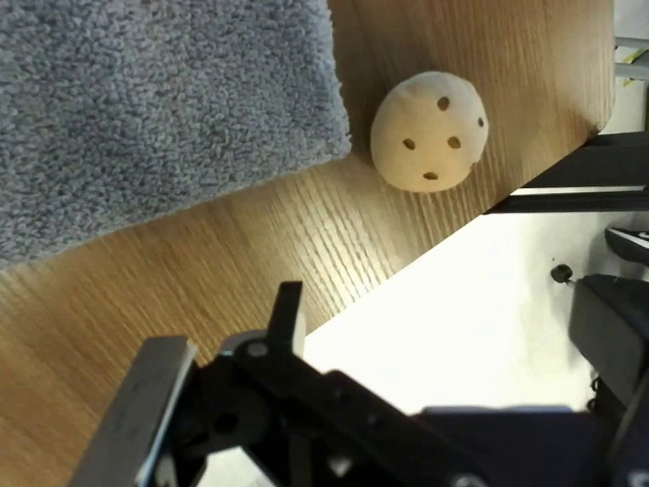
Find the distance between point [61, 145] and the camera. [centimeters] Just the number.
15.5

How far off is point [244, 404] from whoever took this picture (centimeters)? Just the number.
11.2

Check whether the distance from the camera to point [35, 145] exceeds 10 cm. (yes/no)
Yes.

